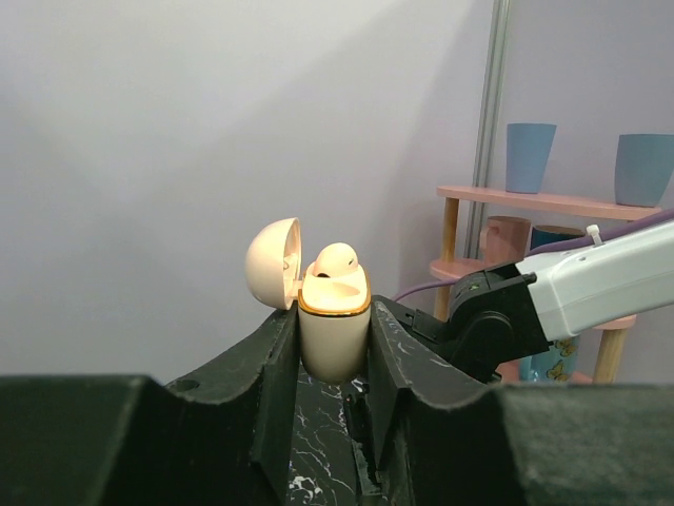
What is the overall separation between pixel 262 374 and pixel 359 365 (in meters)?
0.052

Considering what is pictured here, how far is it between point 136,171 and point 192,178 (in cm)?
8.4

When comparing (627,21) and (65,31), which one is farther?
(627,21)

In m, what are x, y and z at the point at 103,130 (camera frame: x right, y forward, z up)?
(-0.344, 0.595, 0.185)

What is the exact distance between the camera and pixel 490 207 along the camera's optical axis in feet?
3.251

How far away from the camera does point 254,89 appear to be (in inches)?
27.32

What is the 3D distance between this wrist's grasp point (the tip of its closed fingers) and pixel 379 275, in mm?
799

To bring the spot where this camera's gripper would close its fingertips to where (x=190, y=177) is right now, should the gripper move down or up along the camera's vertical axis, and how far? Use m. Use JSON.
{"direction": "up", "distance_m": 0.150}

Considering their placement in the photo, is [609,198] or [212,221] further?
[609,198]

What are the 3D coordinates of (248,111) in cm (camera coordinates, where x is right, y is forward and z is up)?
(-15.4, 69.7, 24.8)

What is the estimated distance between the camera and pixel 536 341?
11.69 inches

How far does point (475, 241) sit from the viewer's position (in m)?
1.037

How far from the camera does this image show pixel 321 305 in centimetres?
11.9

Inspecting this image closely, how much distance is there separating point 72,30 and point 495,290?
0.630 meters

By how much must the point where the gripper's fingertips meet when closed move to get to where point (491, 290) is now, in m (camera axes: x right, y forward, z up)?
(0.113, 0.150, -0.005)

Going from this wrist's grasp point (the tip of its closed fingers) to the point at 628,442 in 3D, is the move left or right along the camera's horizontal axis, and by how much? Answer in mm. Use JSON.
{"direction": "right", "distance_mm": 24}

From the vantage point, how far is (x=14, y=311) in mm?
593

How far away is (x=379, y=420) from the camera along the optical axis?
0.316ft

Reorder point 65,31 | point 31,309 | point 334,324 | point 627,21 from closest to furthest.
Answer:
1. point 334,324
2. point 65,31
3. point 31,309
4. point 627,21

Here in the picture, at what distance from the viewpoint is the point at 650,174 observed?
0.601 meters

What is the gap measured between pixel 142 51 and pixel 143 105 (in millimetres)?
77

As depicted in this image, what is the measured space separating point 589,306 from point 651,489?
0.303 meters

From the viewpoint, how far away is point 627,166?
0.617 meters

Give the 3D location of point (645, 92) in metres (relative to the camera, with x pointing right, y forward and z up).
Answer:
(0.535, 0.709, 0.287)

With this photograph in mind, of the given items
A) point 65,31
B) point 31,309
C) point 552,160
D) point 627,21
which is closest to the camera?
point 65,31

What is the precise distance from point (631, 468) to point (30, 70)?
71.3 cm

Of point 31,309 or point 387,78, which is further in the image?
point 387,78
